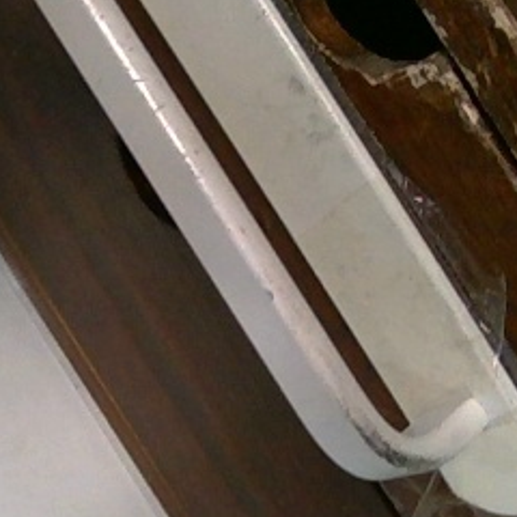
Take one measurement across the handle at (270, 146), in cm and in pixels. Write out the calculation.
Real size ≈ 4.0 cm
Edges: (170, 210), (336, 105)
Size in the image = √((336 − 170)² + (210 − 105)²) = 196 px
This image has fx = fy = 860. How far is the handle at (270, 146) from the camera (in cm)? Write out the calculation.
Distance = focal length × real size ÷ size in the image = 860 × 4.0 ÷ 196 = 17.6 cm
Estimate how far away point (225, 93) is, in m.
0.187
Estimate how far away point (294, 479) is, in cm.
24.8
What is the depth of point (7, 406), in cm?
31.4
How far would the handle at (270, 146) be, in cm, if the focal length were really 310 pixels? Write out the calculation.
Distance = focal length × real size ÷ size in the image = 310 × 4.0 ÷ 196 = 6.3 cm
